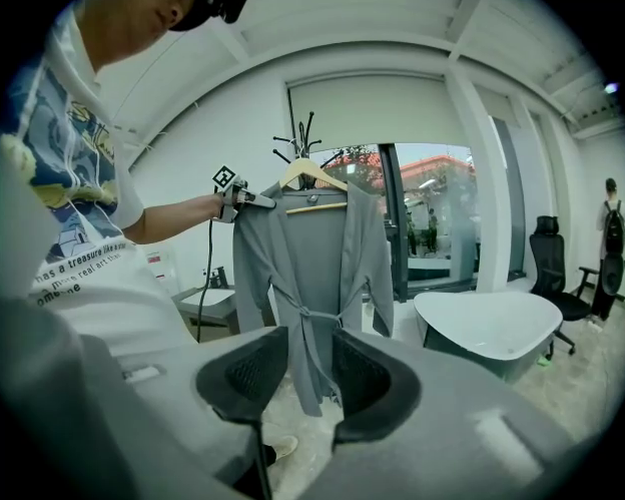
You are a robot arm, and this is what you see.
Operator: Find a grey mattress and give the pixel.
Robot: Not visible
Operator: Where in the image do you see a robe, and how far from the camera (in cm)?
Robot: (310, 265), 43.9 cm
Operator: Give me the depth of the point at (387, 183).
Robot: 108.3 cm
